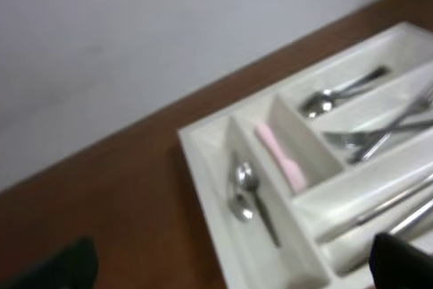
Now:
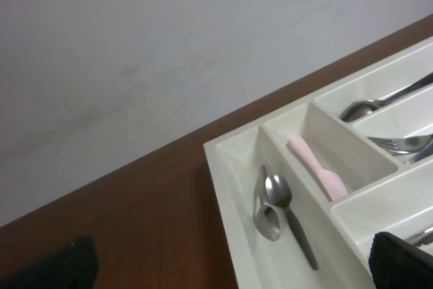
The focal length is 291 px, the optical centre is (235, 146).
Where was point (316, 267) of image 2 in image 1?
[279, 245]
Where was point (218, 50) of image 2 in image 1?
[186, 29]
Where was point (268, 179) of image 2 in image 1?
[239, 168]
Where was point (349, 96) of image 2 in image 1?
[309, 88]
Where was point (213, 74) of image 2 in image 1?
[181, 52]
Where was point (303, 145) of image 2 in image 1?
[269, 133]
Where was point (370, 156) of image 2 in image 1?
[323, 152]
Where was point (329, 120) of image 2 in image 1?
[291, 114]
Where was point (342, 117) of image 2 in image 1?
[303, 107]
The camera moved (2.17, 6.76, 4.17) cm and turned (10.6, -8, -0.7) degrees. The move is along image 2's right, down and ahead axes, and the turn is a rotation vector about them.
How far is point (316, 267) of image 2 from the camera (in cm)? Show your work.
Match in image 1: (279, 245)
Lens distortion: small
Corrected for the turn = (279, 245) rotated by (-10.6, 8, 0.7) degrees = (326, 316)
Parallax in y = 316 - 267 = 49 px
Pixels from centre = 316 - 146 = 170 px
Depth = (focal length · move down - pixels from centre · move ahead) / parallax = (291 · 6.76 - 170 · 4.17) / 49 = (1967.16 - 708.9) / 49 = 1258.26 / 49 = 25.7 cm
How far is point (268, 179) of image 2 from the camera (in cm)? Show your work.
Match in image 1: (239, 168)
Lens distortion: small
Corrected for the turn = (239, 168) rotated by (-10.6, 8, 0.7) degrees = (280, 225)
Parallax in y = 225 - 179 = 46 px
Pixels from centre = 225 - 146 = 79 px
Depth = (focal length · move down - pixels from centre · move ahead) / parallax = (291 · 6.76 - 79 · 4.17) / 46 = (1967.16 - 329.43) / 46 = 1637.73 / 46 = 35.6 cm
